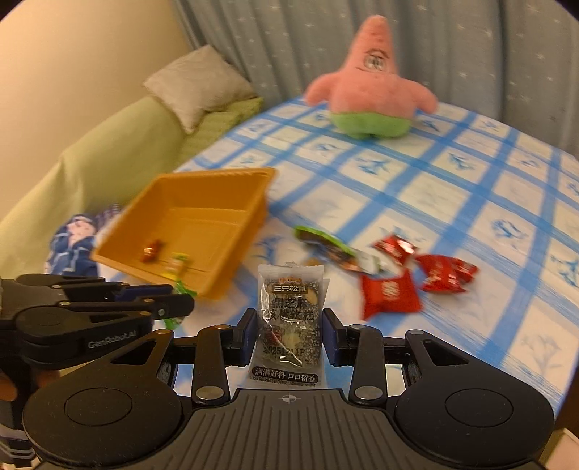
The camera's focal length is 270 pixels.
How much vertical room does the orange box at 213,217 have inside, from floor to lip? ~0.064 m
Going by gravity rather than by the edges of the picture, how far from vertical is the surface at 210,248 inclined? ~90 degrees
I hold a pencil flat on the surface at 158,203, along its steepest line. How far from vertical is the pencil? ~14 degrees
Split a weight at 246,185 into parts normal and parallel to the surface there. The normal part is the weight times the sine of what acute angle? ~16 degrees
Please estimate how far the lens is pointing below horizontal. ~45 degrees
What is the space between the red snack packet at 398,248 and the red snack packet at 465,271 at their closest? ~0.048 m
